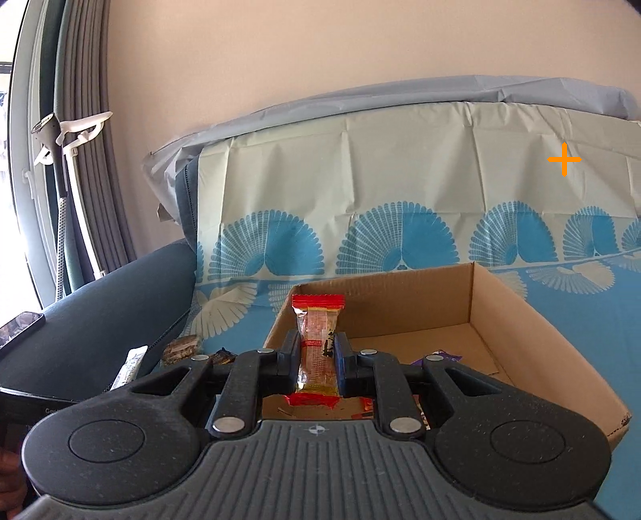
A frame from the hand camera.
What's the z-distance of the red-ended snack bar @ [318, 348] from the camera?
127 millimetres
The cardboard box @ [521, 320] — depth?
270 millimetres
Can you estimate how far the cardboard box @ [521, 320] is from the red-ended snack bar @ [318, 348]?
265 millimetres
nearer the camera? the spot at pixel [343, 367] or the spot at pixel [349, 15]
the spot at pixel [343, 367]
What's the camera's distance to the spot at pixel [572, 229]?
576 millimetres
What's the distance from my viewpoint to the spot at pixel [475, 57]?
659 millimetres
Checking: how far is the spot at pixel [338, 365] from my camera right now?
102 millimetres
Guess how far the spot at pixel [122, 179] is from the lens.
940 millimetres
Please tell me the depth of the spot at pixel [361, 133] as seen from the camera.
652 millimetres
